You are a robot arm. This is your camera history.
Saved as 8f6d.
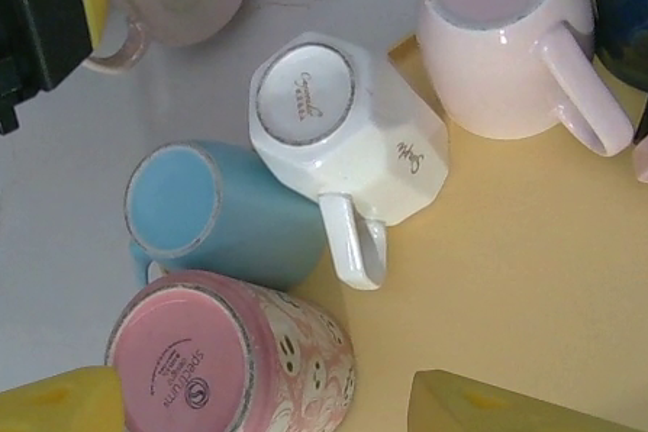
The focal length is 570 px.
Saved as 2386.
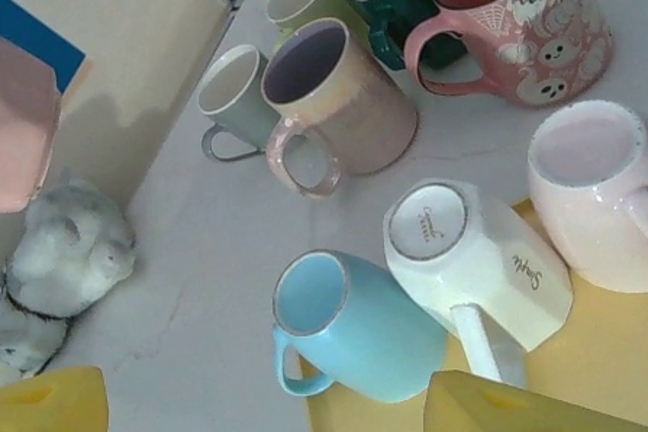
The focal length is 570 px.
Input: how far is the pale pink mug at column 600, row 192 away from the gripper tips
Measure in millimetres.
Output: 240
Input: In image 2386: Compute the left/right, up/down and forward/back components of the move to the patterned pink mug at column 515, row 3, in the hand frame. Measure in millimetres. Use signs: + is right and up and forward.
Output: [+154, +19, +295]
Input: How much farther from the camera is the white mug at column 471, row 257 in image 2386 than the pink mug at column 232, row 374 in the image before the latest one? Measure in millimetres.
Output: 64
